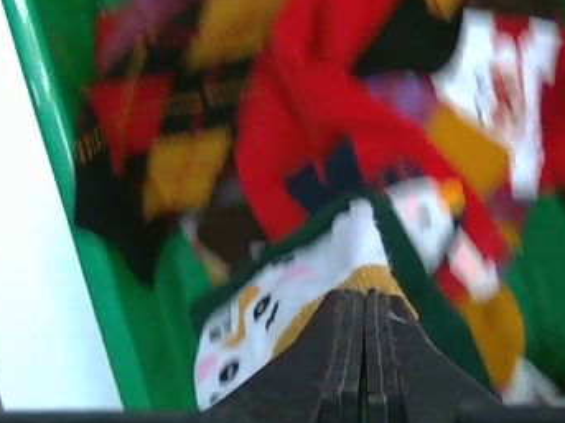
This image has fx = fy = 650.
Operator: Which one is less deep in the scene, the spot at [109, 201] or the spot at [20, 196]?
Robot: The spot at [109, 201].
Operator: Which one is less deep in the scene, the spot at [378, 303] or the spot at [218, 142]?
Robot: The spot at [378, 303].
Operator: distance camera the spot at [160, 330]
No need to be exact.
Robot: About 308 mm.
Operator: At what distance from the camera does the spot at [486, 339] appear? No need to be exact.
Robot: About 298 mm.
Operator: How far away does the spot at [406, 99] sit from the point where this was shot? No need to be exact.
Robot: About 276 mm.
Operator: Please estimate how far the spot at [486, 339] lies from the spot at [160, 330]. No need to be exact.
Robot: About 152 mm.
